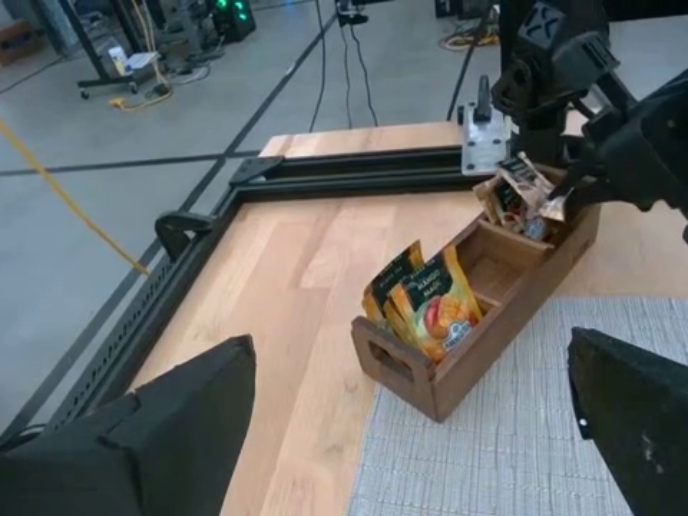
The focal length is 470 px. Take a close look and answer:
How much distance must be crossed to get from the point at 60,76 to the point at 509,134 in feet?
18.714

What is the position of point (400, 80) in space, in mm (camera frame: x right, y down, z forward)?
(378, -1171, 3065)

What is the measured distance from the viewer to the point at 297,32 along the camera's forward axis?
178.63 inches

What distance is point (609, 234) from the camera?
1.391 ft

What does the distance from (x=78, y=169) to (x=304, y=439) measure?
3.252 metres

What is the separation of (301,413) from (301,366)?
0.147ft

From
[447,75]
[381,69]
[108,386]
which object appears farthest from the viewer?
[381,69]

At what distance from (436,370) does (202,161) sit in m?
2.679

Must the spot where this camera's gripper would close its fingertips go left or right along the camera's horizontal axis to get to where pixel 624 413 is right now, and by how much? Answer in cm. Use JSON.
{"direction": "right", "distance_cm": 3.7}

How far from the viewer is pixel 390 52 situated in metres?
3.538

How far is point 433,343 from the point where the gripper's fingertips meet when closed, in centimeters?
22.5

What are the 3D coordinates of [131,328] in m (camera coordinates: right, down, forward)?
(-0.203, 0.068, 0.452)

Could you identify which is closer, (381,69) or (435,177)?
(435,177)

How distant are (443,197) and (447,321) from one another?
229 mm

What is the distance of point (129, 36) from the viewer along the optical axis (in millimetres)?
4243

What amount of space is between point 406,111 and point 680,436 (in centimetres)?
279.6

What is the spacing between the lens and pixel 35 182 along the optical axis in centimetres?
301.9

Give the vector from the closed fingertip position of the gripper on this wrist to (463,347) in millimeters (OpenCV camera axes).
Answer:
(66, 40, 202)

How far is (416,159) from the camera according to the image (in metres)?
0.569

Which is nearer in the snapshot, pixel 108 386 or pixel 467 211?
pixel 108 386

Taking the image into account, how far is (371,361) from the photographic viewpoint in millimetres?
341

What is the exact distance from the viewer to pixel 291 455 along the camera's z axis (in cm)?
32.8

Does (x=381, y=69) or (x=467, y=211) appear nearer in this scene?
(x=467, y=211)

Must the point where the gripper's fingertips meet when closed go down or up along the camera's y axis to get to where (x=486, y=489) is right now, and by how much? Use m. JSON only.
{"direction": "down", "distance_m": 0.123}

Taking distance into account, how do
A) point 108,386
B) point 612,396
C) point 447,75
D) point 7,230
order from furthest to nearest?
1. point 447,75
2. point 7,230
3. point 108,386
4. point 612,396

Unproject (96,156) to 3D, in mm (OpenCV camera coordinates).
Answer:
(-1633, -669, 3140)

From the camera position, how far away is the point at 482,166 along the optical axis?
0.506m
